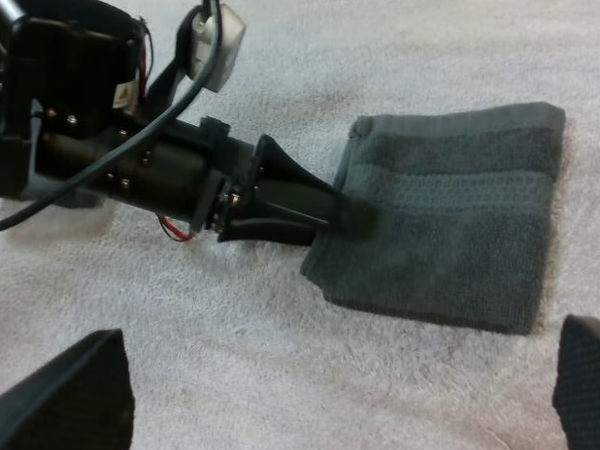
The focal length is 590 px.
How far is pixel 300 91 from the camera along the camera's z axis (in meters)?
0.50

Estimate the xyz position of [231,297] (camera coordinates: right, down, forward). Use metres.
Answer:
(-0.052, 0.055, 0.449)

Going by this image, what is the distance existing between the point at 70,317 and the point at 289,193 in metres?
0.26

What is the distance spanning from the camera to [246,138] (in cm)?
50.6

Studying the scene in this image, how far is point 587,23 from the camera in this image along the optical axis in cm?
41.6

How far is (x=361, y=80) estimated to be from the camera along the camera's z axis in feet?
1.57

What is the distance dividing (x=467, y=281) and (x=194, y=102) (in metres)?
0.30

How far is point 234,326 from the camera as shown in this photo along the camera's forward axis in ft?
1.44

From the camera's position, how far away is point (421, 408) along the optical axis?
0.36 meters

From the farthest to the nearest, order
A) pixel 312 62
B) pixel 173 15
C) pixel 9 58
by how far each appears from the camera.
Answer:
1. pixel 173 15
2. pixel 312 62
3. pixel 9 58

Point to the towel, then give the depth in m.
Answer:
(455,228), 0.395 m

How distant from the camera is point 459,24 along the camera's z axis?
0.46m

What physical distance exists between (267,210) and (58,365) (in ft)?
0.85

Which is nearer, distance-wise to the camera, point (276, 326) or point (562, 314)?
point (562, 314)

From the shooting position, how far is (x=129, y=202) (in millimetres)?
342

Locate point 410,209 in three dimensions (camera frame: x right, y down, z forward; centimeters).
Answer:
(7.7, -1.1, 41.5)

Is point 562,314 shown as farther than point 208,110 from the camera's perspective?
No

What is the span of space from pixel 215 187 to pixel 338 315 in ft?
0.44
